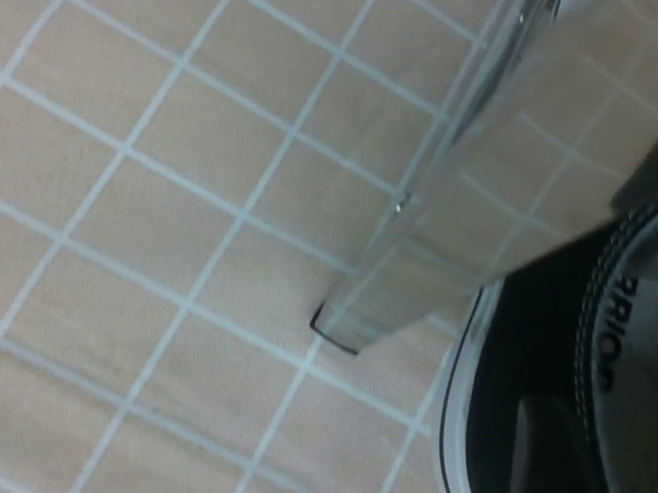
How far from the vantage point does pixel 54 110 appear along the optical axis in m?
0.280

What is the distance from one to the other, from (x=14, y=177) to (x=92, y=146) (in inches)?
1.11

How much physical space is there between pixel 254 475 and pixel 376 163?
129mm

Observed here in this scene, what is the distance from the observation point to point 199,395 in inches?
10.48

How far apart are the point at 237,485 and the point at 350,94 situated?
158 millimetres

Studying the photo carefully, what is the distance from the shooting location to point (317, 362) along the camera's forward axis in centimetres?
27.6

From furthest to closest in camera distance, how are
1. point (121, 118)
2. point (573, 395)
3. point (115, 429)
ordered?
point (121, 118), point (115, 429), point (573, 395)

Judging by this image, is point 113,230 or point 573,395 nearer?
point 573,395

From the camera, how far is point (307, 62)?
0.991 ft

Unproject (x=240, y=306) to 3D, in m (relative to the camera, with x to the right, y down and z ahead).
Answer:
(-0.033, 0.022, 0.276)

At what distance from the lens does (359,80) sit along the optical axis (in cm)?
30.4

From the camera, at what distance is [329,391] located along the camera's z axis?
0.274 m

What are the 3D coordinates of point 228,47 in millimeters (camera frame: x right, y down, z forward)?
(-39, -78, 297)

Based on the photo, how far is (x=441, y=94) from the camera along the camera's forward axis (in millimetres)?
309

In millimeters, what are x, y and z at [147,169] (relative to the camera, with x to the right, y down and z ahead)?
(-67, -28, 281)

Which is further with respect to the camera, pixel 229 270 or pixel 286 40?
pixel 286 40

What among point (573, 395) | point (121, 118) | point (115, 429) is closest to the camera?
point (573, 395)

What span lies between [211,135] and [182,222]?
0.036 meters

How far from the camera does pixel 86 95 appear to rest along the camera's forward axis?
0.284 m

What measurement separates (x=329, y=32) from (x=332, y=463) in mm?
172

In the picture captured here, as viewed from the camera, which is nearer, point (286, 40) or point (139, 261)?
point (139, 261)

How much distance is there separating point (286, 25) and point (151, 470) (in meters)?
0.178

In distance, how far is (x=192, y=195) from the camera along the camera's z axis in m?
0.282
